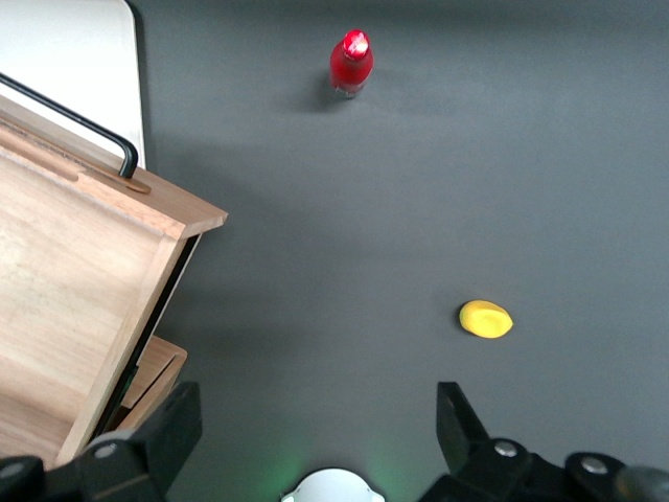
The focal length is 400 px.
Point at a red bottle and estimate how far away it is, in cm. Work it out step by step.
Position in the image: (351, 63)
Edges: (332, 51), (371, 71)
Size in the image = √((371 - 332)² + (71 - 51)²) = 44 px
Actual size ≈ 5.2 cm
Distance = focal length × actual size / size in the image = 400 × 5.2 / 44 = 47.3 cm
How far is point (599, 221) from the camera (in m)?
0.65
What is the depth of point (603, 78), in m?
0.61
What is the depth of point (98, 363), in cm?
44.5
